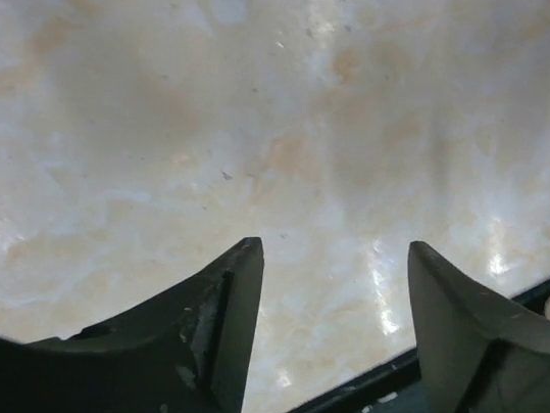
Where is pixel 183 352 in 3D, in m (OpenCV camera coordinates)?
(-0.015, 0.024, 0.077)

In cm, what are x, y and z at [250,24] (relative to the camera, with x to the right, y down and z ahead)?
(-0.9, -7.2, 17.5)

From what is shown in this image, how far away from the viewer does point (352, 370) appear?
0.976ft

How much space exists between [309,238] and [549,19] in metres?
0.169

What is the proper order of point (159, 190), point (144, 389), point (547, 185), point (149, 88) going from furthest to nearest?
1. point (547, 185)
2. point (159, 190)
3. point (149, 88)
4. point (144, 389)

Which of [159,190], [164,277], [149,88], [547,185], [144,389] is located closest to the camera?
[144,389]

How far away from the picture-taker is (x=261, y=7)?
173 mm

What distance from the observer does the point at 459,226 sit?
261 mm

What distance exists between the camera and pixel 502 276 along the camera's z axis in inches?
11.67

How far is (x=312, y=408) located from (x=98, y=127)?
0.758 ft

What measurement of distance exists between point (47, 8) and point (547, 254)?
32.7 cm

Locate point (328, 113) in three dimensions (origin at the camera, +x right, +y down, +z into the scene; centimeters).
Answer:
(2.5, -4.3, 20.2)

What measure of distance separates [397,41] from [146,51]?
0.108m

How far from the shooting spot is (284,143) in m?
0.204

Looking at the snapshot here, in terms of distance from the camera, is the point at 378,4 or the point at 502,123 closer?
the point at 378,4

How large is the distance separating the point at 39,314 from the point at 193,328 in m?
0.160

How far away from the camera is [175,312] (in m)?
0.088

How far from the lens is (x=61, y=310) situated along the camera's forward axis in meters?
0.215

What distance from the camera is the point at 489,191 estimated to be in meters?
0.254

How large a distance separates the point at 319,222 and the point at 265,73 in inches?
3.25

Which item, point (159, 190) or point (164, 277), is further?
point (164, 277)

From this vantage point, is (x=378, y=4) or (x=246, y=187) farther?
(x=246, y=187)

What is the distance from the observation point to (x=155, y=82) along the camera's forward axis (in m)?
0.177
